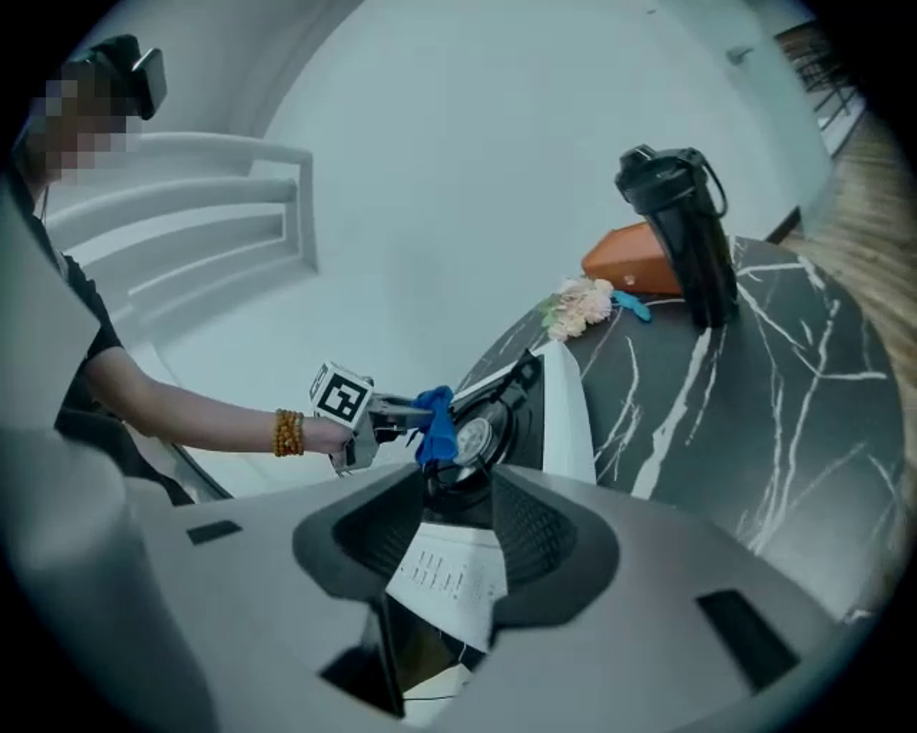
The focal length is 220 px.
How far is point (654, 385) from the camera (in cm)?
20.1
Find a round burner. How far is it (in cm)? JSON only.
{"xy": [473, 438], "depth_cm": 26.8}
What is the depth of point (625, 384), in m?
0.237
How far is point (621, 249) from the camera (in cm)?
32.8
